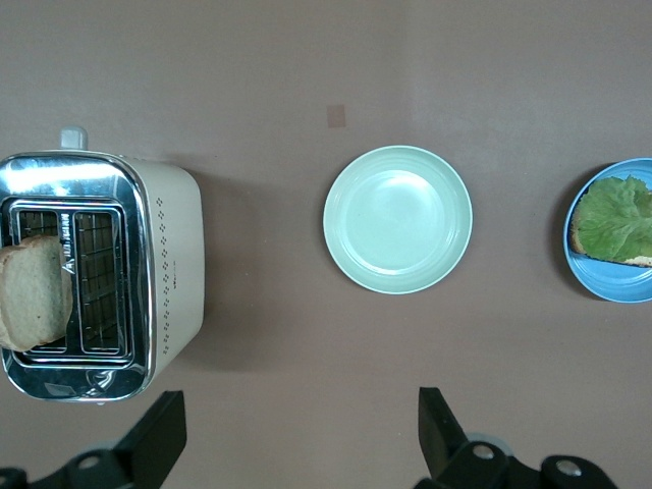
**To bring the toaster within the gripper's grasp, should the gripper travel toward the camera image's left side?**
Yes

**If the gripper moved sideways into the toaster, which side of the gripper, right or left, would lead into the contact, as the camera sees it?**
Left

